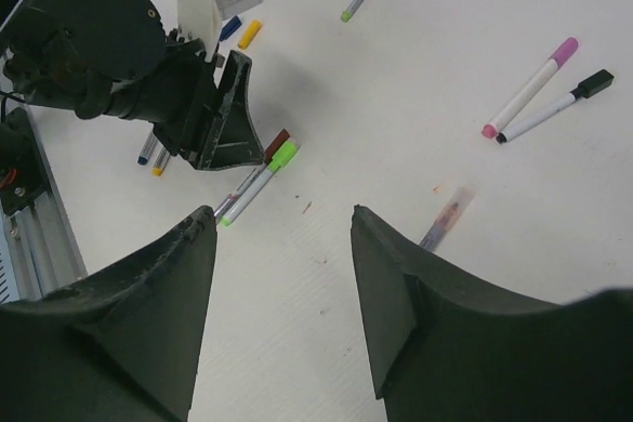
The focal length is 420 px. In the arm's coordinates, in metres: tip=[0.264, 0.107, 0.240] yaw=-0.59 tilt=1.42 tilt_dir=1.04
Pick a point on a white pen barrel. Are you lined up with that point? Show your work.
White pen barrel: pixel (562, 103)
Where the gripper would land, going straight down: (385, 323)
Offset right in the picture: about 0.169 m
Offset up in the picture: about 0.166 m
Picture right, in the arm's axes = (cos(yaw), sin(yaw)) = (cos(-0.59), sin(-0.59)) = (0.831, -0.556)
Picture up, in the arm's axes = (-sin(yaw), cos(yaw)) = (0.556, 0.831)
Move = offset right * picture right + offset up * picture up = 0.169 * (0.831, -0.556) + 0.166 * (0.556, 0.831) = (0.233, 0.044) m
Goal = tip + move = (0.264, 0.107) + (0.233, 0.044) = (0.497, 0.151) m
Length of the move = sqrt(0.233^2 + 0.044^2) = 0.237 m
Lined up (within 0.02 m)? 0.237 >= 0.02, so no
